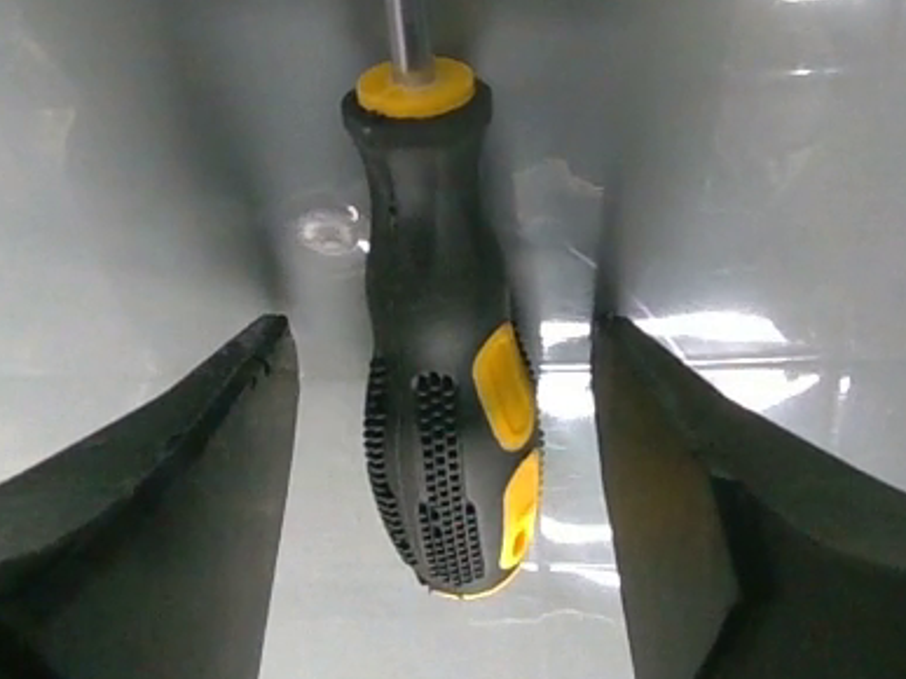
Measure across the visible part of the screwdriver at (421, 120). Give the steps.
Physical size ≈ 1.8 cm
Edges: (345, 126), (490, 116)
Size in the image = √((490 − 345)² + (126 − 116)²) = 145 px
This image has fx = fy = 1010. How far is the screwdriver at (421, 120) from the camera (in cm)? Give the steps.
Depth = focal length × physical size ÷ size in the image = 1010 × 1.8 ÷ 145 = 12.5 cm
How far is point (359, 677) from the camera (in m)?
0.218
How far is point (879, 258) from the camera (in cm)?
14.7
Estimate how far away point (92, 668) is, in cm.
6.6
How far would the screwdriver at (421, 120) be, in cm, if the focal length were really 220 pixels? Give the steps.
Depth = focal length × physical size ÷ size in the image = 220 × 1.8 ÷ 145 = 2.7 cm
